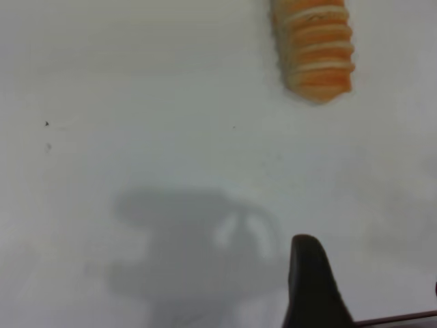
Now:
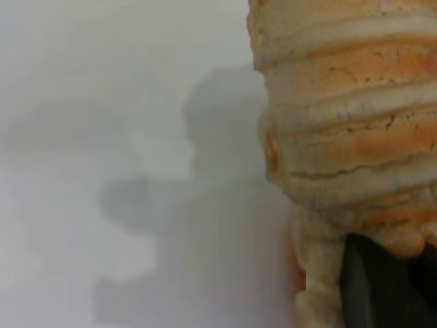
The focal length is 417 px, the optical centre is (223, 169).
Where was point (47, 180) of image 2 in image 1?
out of view
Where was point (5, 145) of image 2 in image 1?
out of view
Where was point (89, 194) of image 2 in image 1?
out of view
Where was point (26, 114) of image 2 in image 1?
out of view
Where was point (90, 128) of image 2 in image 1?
out of view
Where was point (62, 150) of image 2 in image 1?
out of view
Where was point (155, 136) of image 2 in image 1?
out of view
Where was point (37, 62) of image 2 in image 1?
out of view
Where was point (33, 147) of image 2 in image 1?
out of view
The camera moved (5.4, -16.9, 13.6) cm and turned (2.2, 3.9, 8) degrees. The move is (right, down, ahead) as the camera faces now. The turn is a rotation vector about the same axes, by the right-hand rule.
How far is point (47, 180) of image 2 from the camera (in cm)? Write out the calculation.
In image 1: out of view, so can't triangulate
Depth ≈ 26.6 cm
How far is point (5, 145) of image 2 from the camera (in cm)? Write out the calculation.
In image 1: out of view, so can't triangulate
Depth ≈ 26.5 cm
